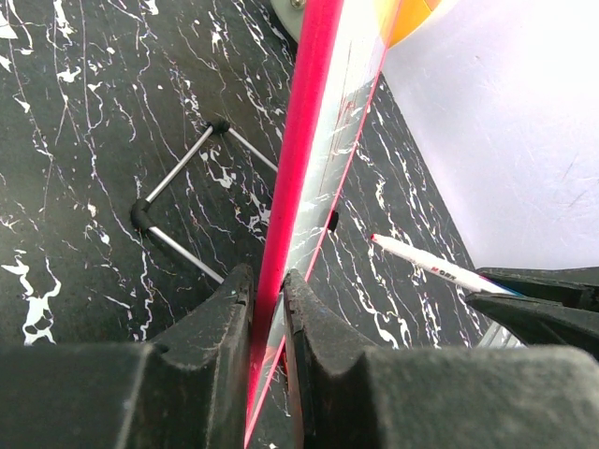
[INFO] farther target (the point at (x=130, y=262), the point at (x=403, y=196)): The point at (x=403, y=196).
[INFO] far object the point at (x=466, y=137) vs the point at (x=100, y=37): The point at (x=466, y=137).
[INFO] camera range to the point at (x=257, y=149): 43 centimeters.
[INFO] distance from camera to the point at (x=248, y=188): 39 centimeters.
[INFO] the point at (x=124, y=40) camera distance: 35 centimeters.
